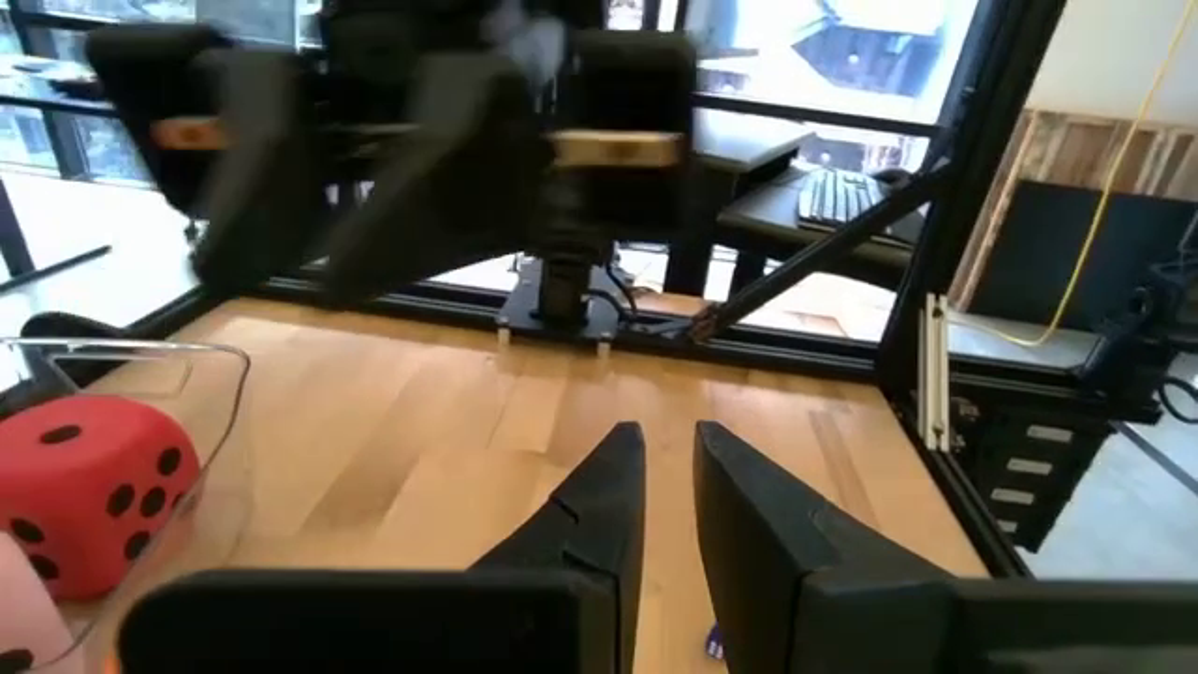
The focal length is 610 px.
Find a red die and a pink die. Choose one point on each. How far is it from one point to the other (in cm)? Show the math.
Red die: at (98, 455), depth ≈ 31.6 cm
Pink die: at (34, 637), depth ≈ 25.7 cm
Offset across the image ≈ 7.0 cm
Depth offset = 31.6 − 25.7 = 5.9 cm
Straight-line distance = √(offset across the image² + depth offset²) = √(7.0² + 5.9²) = 9.2 cm
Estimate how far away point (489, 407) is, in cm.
56.8
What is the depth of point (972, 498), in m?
0.523
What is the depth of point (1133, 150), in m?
2.360
